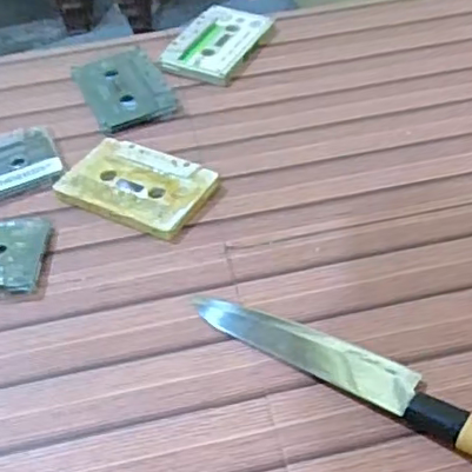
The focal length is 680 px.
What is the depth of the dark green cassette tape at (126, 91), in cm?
55.2
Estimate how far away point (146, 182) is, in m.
0.462
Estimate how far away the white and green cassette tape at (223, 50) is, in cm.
58.7
